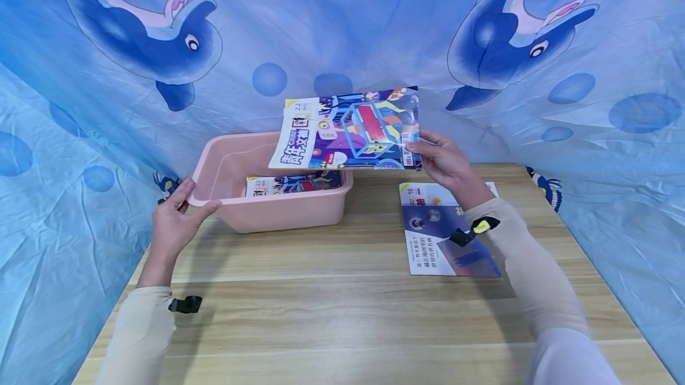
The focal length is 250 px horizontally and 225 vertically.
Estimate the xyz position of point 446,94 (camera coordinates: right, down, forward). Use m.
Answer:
(0.206, -0.230, 0.524)

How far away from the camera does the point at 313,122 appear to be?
1.586 feet

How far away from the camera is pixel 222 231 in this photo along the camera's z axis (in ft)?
1.98

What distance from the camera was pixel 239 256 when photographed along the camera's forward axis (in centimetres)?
56.7

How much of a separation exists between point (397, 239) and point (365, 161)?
256 mm

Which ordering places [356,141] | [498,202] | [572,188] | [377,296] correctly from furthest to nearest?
[572,188]
[377,296]
[356,141]
[498,202]

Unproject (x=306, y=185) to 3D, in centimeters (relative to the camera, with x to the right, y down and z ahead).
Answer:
(-11.2, -1.9, 67.4)

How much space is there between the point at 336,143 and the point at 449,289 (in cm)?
39.9

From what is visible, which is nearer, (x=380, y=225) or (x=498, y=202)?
(x=498, y=202)

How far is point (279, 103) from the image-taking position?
57.1 cm

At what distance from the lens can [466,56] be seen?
0.45m

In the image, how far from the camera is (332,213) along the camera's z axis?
0.57 m

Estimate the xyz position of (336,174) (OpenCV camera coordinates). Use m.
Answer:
(-0.030, -0.051, 0.656)

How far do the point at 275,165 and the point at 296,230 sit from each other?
23.5 centimetres

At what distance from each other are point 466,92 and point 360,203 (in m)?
0.37

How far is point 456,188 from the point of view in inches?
16.43

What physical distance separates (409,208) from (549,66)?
1.368 feet

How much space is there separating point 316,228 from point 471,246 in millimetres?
356

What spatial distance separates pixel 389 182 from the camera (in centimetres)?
72.1

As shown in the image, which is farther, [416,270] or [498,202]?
[416,270]

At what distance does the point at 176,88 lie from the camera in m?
0.51

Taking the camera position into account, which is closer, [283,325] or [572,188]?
[283,325]

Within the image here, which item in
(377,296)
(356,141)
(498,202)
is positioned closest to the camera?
(498,202)
